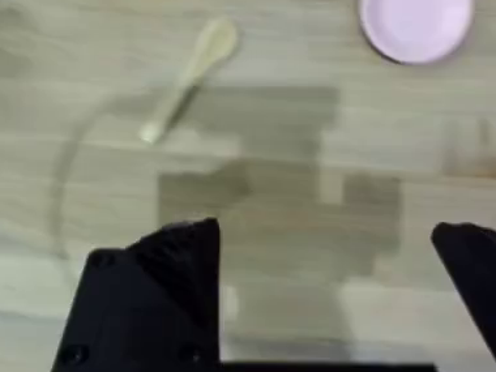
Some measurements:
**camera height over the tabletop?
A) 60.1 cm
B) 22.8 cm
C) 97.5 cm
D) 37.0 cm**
D)

